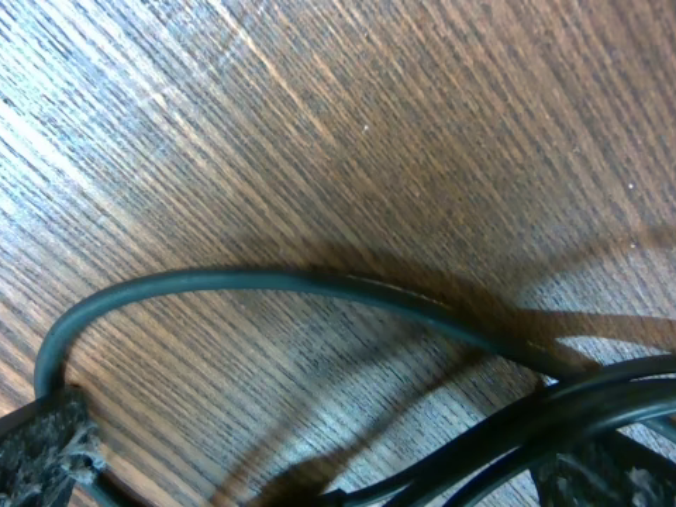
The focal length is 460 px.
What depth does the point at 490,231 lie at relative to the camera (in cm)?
8.3

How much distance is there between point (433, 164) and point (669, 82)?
0.128ft

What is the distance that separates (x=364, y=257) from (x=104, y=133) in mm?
49

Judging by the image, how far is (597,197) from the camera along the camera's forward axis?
0.08 m

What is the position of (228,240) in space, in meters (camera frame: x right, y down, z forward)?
(-0.020, -0.002, 0.081)

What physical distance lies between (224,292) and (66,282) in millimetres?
30

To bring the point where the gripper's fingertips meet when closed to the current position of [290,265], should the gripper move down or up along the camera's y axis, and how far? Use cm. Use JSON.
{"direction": "up", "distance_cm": 3.2}

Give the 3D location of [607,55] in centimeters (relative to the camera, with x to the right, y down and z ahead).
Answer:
(4.2, -3.1, 7.3)

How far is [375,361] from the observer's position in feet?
0.30

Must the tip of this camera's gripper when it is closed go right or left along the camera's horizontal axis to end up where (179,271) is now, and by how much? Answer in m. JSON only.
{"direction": "left", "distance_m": 0.023}

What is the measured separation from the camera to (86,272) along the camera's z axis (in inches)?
3.24

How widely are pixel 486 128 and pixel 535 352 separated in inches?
1.81

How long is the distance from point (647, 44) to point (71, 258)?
10.3 cm

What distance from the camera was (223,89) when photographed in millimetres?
71

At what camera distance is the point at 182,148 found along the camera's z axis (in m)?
0.07

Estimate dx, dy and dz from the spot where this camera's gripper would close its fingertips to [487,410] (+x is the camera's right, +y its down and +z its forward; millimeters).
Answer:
(38, 0, 4)

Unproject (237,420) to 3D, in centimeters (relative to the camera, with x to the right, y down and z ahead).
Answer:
(-2.2, 3.6, 9.7)

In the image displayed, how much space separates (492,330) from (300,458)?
2.00 inches

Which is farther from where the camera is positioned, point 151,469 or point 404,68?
point 151,469

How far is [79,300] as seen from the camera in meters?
0.08

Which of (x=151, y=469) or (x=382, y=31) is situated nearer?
(x=382, y=31)

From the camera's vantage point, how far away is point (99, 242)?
80 millimetres

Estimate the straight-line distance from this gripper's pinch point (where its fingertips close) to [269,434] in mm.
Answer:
11

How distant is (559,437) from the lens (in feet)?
0.28
